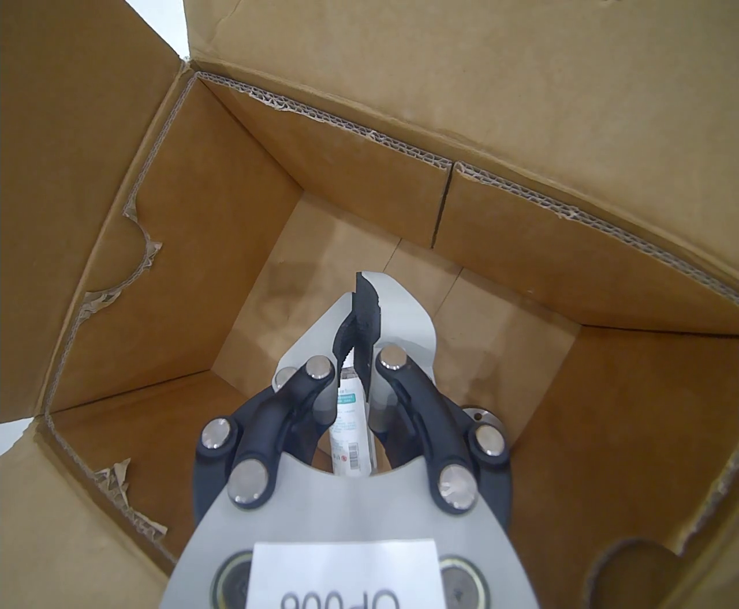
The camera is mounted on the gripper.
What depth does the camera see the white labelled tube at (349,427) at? The white labelled tube at (349,427) is at a depth of 22.4 centimetres.
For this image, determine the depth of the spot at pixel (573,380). In this image, the depth of the spot at pixel (573,380) is roughly 20.3 centimetres.
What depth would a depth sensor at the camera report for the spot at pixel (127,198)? The distance between the lens and the spot at pixel (127,198) is 14.3 centimetres.
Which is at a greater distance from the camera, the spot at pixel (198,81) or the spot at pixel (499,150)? Comparing the spot at pixel (499,150) and the spot at pixel (198,81), the more distant object is the spot at pixel (198,81).
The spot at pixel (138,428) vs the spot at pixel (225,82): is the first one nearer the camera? No
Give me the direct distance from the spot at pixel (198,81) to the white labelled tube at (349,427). Taking depth into account, the spot at pixel (198,81) and the white labelled tube at (349,427) are 25.4 centimetres apart.
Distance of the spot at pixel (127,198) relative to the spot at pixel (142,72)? In the real scene, the spot at pixel (142,72) and the spot at pixel (127,198) are separated by 6.2 centimetres, point to point.
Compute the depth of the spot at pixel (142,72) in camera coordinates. Measured from the camera, the spot at pixel (142,72) is 12.2 centimetres away.
